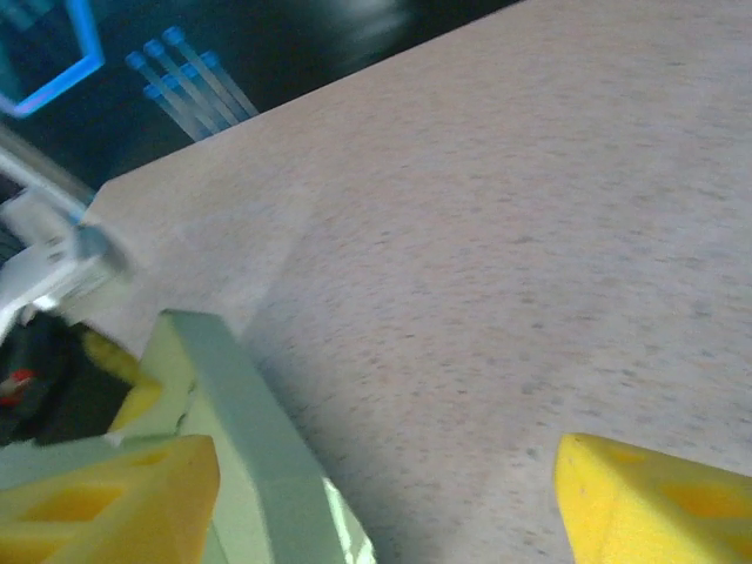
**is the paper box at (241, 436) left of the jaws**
Yep

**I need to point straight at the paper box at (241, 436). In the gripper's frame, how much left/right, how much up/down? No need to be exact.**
Left by 0.07 m, down by 0.09 m

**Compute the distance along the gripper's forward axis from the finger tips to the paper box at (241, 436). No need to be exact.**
0.10 m

